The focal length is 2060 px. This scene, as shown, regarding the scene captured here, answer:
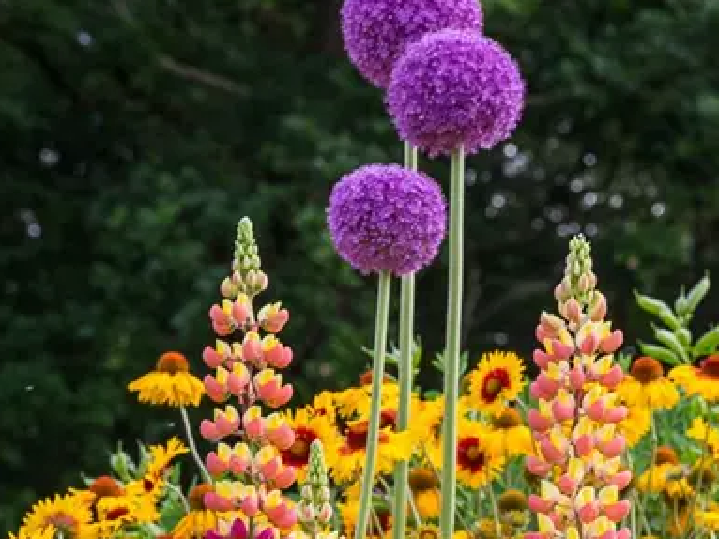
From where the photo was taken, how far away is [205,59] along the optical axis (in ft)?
40.2

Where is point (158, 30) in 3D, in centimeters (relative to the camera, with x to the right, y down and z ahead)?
(-116, -138, 1189)

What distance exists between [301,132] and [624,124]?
2219mm

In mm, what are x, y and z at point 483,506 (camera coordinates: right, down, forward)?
(251, 481, 4196)

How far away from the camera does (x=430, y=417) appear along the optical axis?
3.71 metres

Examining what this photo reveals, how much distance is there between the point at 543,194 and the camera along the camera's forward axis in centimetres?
1272

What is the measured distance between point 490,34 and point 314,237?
1.86m

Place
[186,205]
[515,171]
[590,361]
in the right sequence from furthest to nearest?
[515,171]
[186,205]
[590,361]

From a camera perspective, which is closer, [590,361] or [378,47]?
[590,361]

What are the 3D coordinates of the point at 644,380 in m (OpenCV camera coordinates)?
(0.52, 0.20, 3.79)

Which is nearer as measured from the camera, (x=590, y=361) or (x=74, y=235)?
(x=590, y=361)

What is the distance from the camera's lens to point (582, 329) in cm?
250

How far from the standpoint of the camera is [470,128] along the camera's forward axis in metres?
3.12

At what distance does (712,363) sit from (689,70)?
785cm

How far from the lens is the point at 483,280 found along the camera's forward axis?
1277 centimetres

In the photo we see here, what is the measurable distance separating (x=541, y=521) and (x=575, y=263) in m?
0.32

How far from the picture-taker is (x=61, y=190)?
12772mm

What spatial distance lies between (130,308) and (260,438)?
8460 mm

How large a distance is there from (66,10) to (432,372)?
418 centimetres

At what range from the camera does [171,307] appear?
10.8 meters

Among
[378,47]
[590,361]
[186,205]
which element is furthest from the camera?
[186,205]

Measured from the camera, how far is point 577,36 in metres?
11.4
